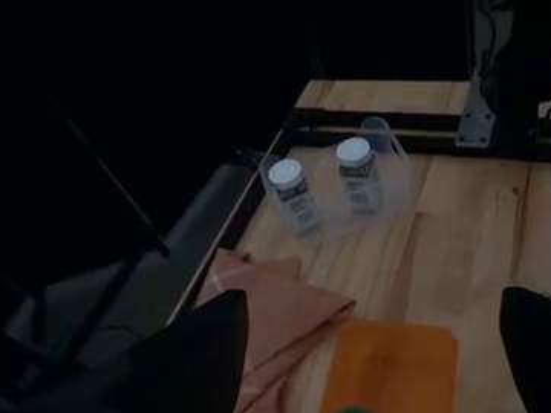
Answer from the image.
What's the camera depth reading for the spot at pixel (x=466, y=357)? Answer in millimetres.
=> 525
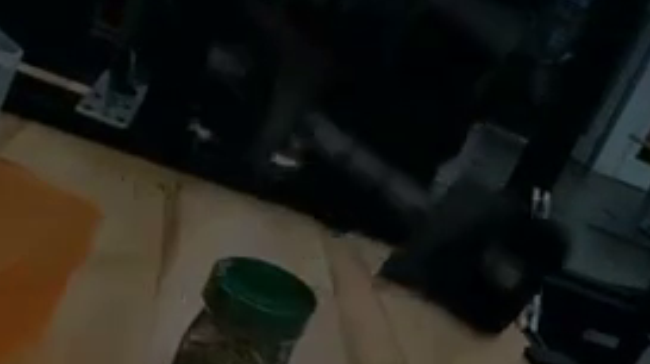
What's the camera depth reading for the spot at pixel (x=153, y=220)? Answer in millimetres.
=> 599
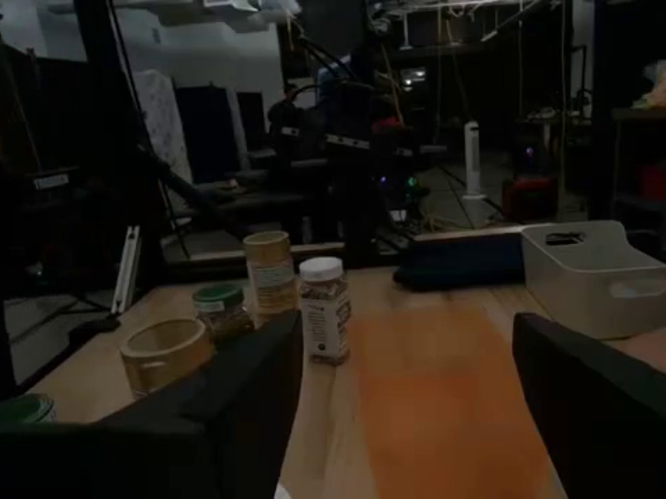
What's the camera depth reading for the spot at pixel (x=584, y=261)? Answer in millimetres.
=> 610
